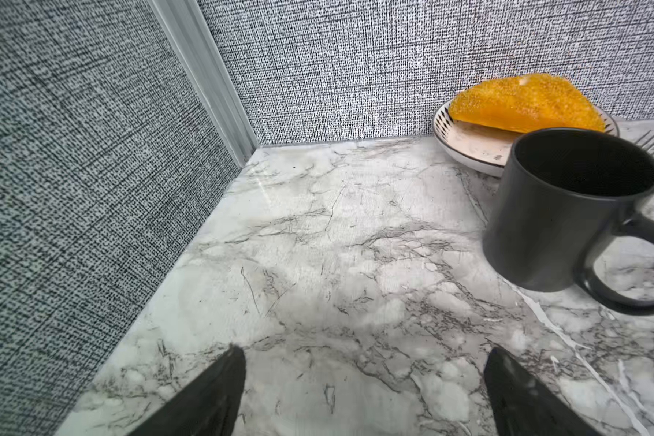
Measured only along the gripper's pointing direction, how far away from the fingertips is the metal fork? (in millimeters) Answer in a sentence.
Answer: The metal fork lies ahead of the gripper tips, along the gripper axis, by 249 mm.
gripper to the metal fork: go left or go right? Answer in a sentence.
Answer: To grasp the metal fork, the jaws have to slide right.
